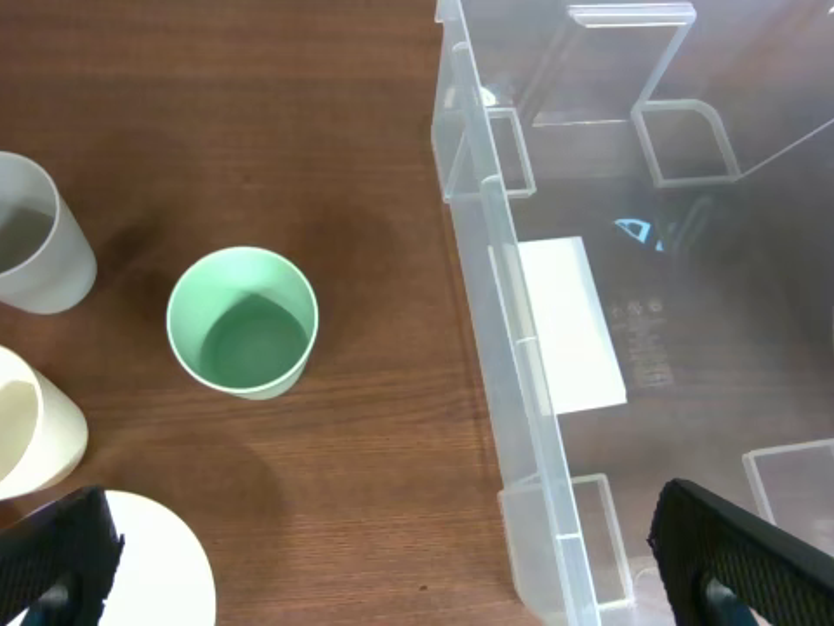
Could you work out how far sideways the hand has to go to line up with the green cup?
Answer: Left 0.095 metres
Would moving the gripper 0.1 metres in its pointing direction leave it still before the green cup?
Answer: Yes
